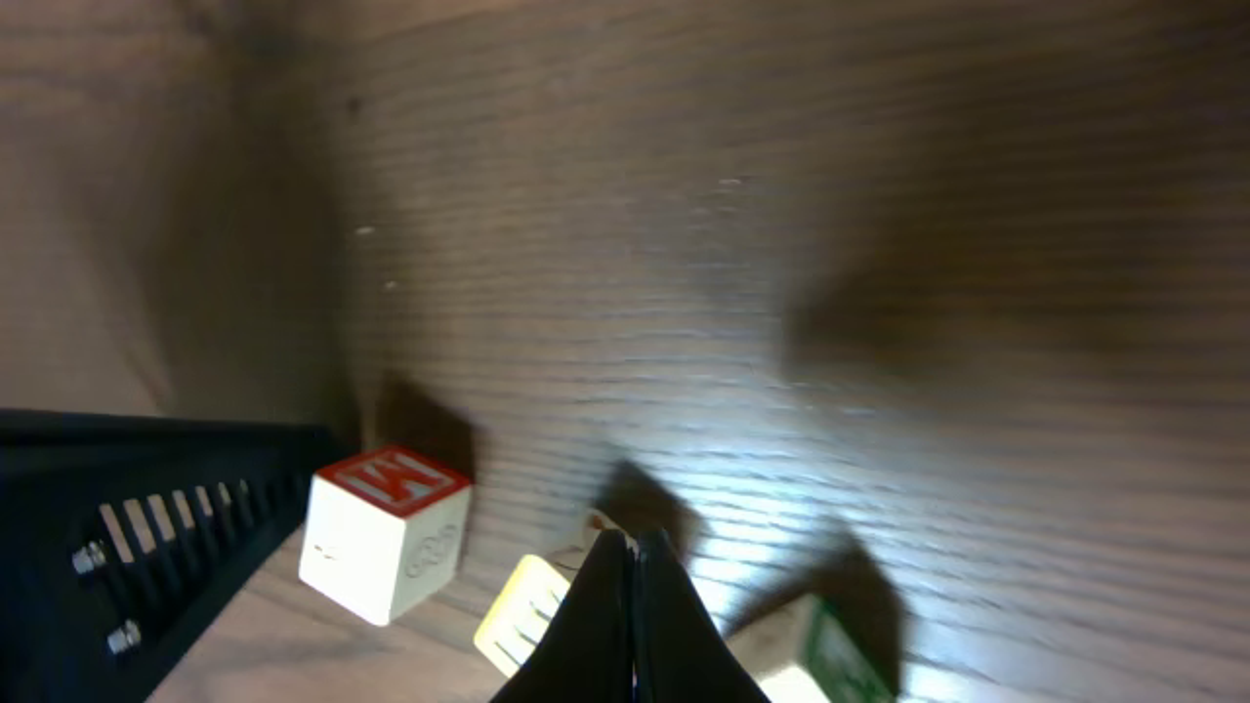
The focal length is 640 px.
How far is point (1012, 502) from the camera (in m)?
0.12
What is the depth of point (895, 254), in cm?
12.5
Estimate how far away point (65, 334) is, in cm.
24.5
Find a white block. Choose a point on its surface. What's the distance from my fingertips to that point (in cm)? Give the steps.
Where the fingertips would meet: at (618, 581), depth ≈ 9.5 cm
White block: at (387, 498), depth ≈ 15.4 cm
Forward = object depth - fingertip depth = 15.4 - 9.5 = 5.9 cm
Right of the fingertips ≈ -5.6 cm
Down from the fingertips ≈ 0.2 cm
Straight-line distance = √(forward² + right² + down²) = √(5.9² + (-5.6)² + 0.2²) = 8.1 cm
